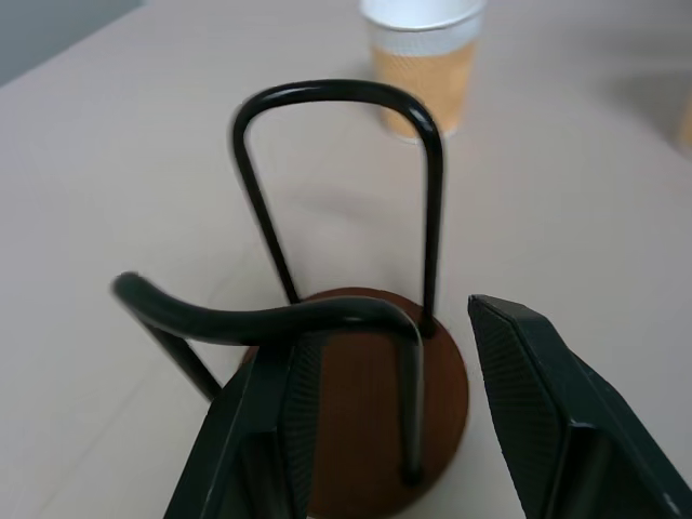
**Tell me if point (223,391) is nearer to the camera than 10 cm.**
Yes

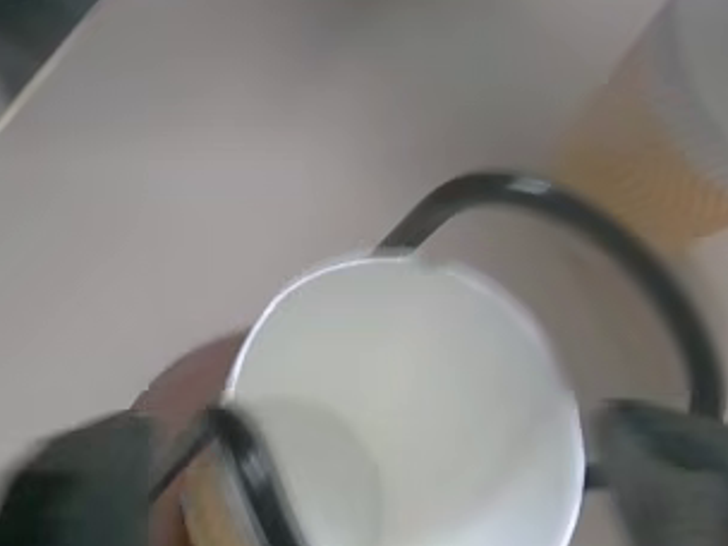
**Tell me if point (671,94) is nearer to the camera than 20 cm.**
No

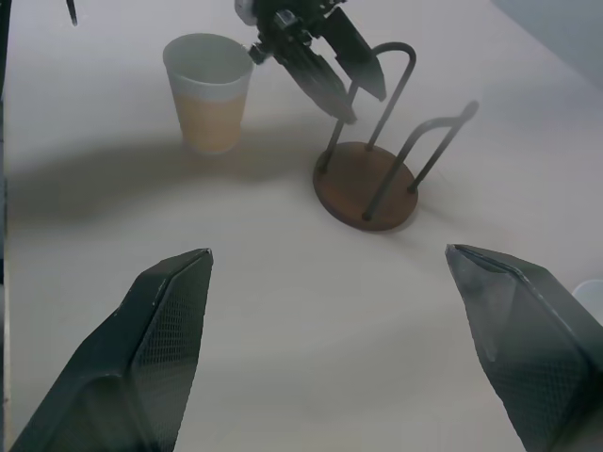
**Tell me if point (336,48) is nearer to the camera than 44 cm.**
Yes

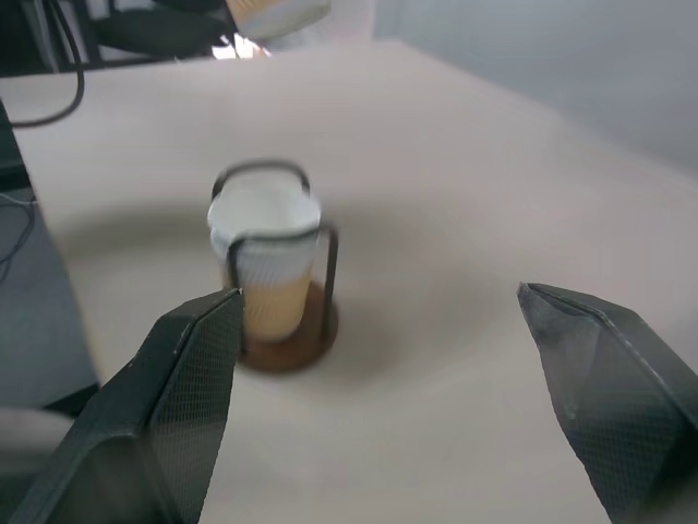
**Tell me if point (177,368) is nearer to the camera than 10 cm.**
Yes

